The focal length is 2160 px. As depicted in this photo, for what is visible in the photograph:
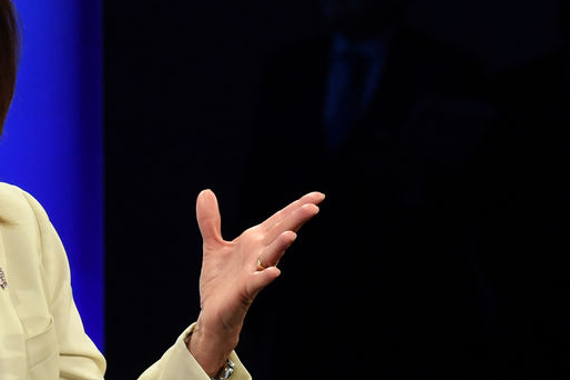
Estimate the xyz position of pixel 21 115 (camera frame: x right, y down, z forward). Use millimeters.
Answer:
(-702, -200, 5757)

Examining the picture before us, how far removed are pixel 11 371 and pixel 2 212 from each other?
393mm

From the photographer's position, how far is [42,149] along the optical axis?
587 cm

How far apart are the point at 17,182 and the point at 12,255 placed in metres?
2.03

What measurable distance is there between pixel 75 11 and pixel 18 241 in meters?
2.32

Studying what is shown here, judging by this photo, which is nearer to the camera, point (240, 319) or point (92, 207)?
point (240, 319)

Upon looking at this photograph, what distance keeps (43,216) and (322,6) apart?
5.44 feet

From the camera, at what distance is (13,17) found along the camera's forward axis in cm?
368

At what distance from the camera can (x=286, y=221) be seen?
336 cm

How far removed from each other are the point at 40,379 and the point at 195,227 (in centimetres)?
229

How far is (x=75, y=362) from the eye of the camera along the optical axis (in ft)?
12.3

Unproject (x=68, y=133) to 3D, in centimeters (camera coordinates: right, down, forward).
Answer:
(-60, -16, 598)

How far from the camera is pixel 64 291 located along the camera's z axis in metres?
3.82

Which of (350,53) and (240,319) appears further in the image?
(350,53)

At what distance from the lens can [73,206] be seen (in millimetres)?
6068

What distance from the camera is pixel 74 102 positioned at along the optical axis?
601cm

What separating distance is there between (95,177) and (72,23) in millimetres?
434

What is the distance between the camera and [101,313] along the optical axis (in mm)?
6131

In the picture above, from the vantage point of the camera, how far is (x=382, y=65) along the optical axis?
524cm

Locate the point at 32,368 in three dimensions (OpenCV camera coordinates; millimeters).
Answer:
(-413, 291, 3533)
